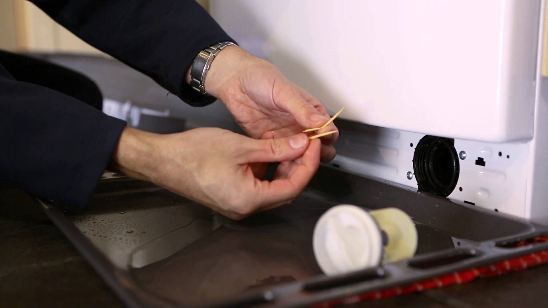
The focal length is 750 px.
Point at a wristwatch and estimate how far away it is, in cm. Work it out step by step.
Position in the image: (205, 64)
Edges: (192, 88), (219, 42)
Size in pixels = √((219 − 192)² + (88 − 42)²) = 53 px
True size ≈ 5.8 cm
Distance from the camera = focal length × true size ÷ size in pixels = 750 × 5.8 ÷ 53 = 82.1 cm
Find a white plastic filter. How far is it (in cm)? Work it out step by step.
Position in the image: (362, 238)
Edges: (313, 244), (415, 231)
Size in pixels = √((415 − 313)² + (244 − 231)²) = 103 px
True size ≈ 7.5 cm
Distance from the camera = focal length × true size ÷ size in pixels = 750 × 7.5 ÷ 103 = 54.6 cm
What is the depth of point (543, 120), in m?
0.635
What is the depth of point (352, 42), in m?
0.720
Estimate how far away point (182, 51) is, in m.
0.812
